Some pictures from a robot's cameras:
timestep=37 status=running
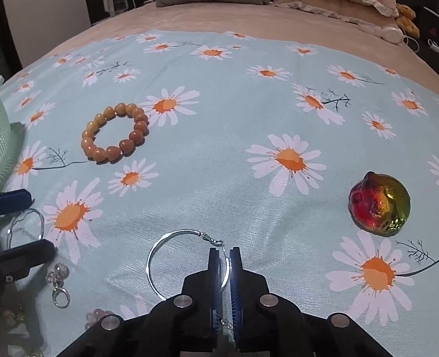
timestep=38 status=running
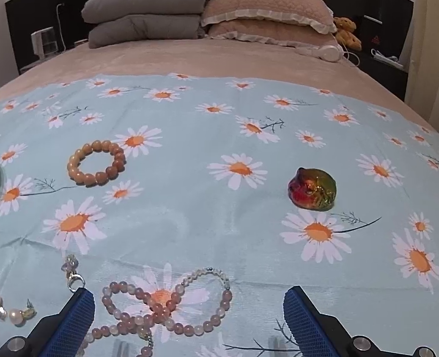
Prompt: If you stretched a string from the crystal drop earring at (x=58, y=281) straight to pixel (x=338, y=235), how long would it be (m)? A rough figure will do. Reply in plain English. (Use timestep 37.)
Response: About 0.17 m apart.

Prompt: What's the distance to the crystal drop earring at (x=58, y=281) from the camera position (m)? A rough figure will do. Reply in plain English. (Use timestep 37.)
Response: That's 0.11 m.

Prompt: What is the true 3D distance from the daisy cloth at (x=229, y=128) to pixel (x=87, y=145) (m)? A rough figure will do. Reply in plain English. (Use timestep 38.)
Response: It comes to 0.17 m.

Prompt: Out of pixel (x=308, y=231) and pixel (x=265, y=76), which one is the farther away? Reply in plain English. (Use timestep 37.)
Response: Pixel (x=265, y=76) is more distant.

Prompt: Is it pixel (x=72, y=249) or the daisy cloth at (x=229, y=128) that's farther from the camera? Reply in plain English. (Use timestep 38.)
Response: The daisy cloth at (x=229, y=128) is more distant.

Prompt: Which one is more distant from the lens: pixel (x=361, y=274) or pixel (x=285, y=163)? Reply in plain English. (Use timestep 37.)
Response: pixel (x=285, y=163)

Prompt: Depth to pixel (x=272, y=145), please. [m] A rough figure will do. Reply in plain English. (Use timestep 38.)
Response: Depth: 0.30 m.

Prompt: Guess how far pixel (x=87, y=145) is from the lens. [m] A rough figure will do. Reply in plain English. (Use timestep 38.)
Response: It's about 0.27 m away.

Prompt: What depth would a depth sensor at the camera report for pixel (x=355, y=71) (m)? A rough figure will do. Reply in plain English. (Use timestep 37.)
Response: Roughly 0.29 m.

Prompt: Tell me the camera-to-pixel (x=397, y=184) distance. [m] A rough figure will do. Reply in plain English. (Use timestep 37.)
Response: About 0.12 m from the camera.

